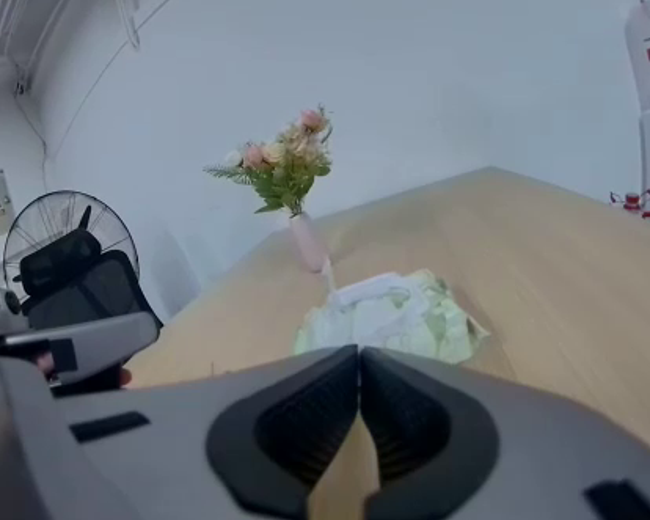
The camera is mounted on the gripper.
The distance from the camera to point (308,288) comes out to 0.45 metres.
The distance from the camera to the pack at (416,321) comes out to 0.18 metres.
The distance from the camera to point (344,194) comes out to 0.94 metres.
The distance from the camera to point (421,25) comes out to 0.56 metres.
